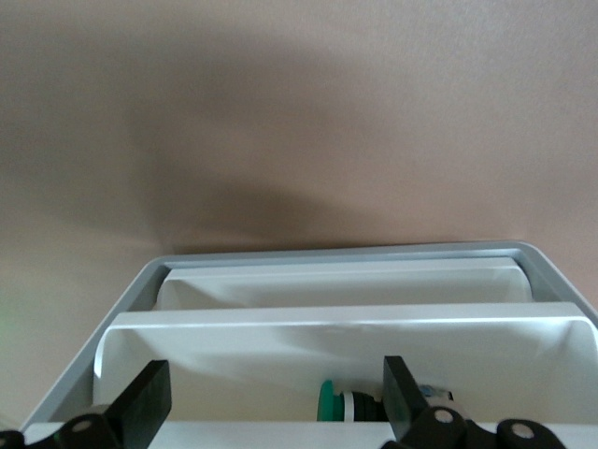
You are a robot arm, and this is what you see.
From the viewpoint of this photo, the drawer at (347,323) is 18.9 centimeters away.
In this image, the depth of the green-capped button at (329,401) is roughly 20.7 centimeters.
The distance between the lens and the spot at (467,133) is 21.9 centimeters.
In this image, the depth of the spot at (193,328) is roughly 20.2 centimeters.
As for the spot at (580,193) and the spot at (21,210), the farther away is the spot at (21,210).
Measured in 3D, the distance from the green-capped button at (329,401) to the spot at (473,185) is 16.3 centimeters.
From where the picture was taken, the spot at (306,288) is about 26.2 centimeters away.
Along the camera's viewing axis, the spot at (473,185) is 23.6 centimeters out.
